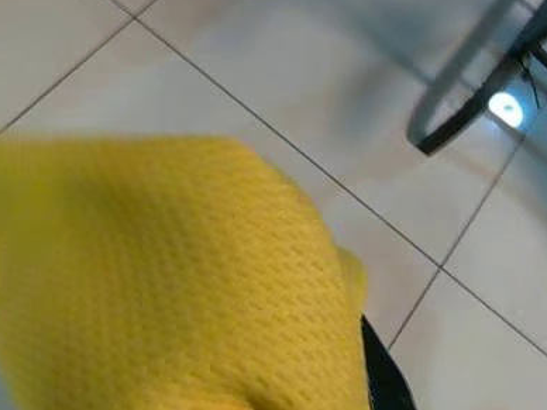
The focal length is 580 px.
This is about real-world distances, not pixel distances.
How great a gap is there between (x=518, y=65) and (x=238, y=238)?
82.2cm

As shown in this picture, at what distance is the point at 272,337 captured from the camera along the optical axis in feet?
0.195

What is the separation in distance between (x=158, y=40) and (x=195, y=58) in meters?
0.059

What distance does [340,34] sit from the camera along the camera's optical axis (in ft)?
2.957

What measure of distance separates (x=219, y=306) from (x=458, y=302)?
0.808 meters

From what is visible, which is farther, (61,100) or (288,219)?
(61,100)

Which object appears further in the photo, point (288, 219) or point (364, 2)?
point (364, 2)

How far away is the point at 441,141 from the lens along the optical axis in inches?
33.35

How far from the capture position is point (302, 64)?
0.867 m

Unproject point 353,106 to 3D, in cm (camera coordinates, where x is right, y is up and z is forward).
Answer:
(11.8, 14.9, 86.9)

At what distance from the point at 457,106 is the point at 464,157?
86 mm

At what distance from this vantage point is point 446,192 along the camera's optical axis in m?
0.868

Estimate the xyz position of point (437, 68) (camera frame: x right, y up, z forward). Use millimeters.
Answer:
(261, 220, 932)

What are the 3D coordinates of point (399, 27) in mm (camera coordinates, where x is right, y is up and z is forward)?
(203, 288, 937)

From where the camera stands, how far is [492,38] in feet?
3.221

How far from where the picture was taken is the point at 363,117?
2.846 ft

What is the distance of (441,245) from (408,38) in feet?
1.120

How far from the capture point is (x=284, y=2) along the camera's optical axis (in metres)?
0.891

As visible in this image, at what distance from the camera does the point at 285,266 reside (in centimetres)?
6.1

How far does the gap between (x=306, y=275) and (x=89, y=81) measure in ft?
2.558
